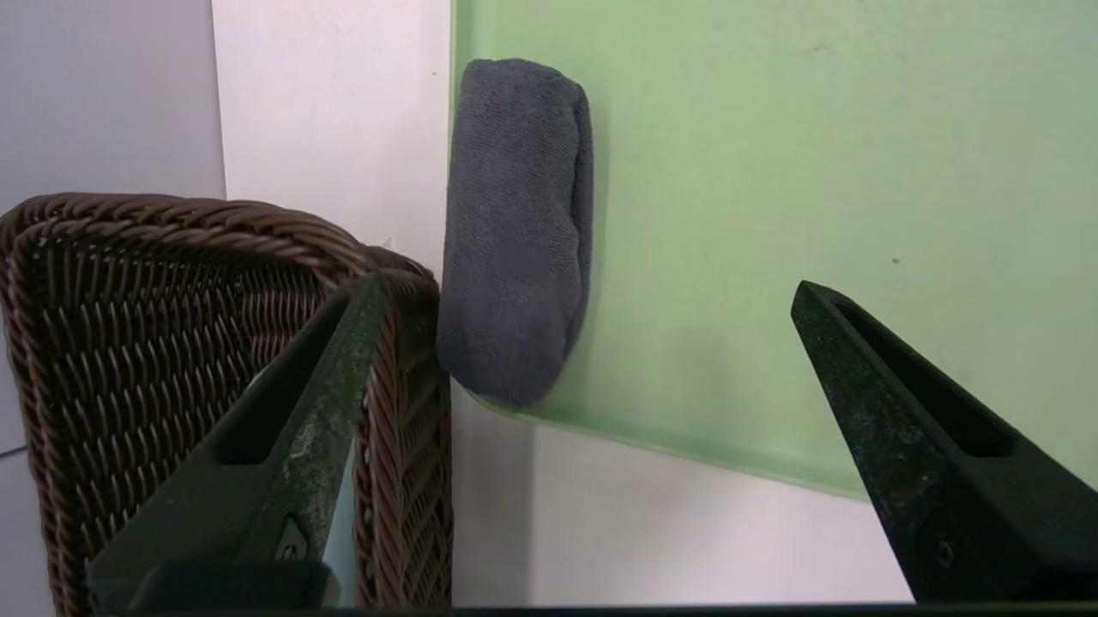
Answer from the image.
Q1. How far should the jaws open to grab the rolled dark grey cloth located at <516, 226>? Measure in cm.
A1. 5.8 cm

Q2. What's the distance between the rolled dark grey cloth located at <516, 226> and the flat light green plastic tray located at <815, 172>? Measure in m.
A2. 0.109 m

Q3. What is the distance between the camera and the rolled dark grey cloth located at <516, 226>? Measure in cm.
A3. 19.9 cm

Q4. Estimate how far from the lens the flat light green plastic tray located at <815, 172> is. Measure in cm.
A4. 19.8 cm

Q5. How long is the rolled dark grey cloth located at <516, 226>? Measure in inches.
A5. 5.0 in

